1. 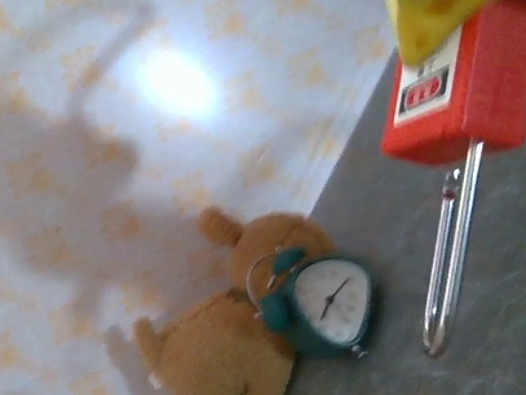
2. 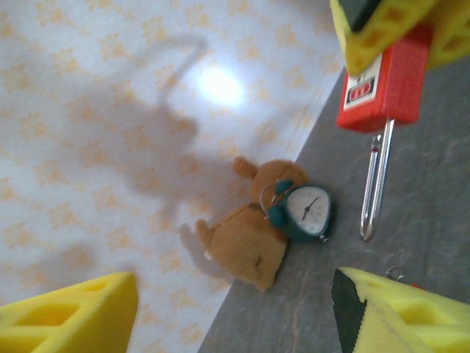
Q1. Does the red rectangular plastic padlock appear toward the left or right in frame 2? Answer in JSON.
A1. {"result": "right"}

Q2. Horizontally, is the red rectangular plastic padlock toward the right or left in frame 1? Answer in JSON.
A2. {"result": "right"}

